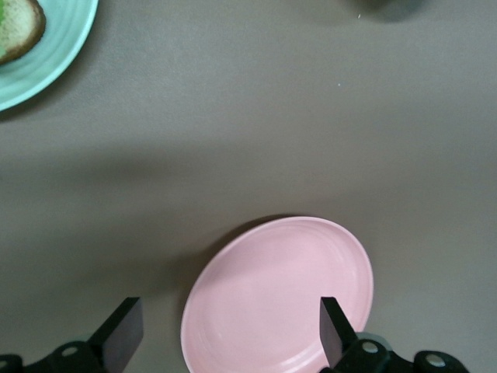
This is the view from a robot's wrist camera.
<question>What's the left-right separation from the fingertips to the plate seen at (251, 320)?</question>
<answer>1.0 centimetres right, roughly.</answer>
<question>Estimate the vertical offset, in the gripper's frame, from the end-effector axis to the plate seen at (251, 320).</question>
<answer>Looks like 7.8 centimetres down.</answer>
<question>How far ahead along the tool axis is the plate seen at (251, 320) from the TCP?</question>
<answer>12.5 centimetres ahead.</answer>
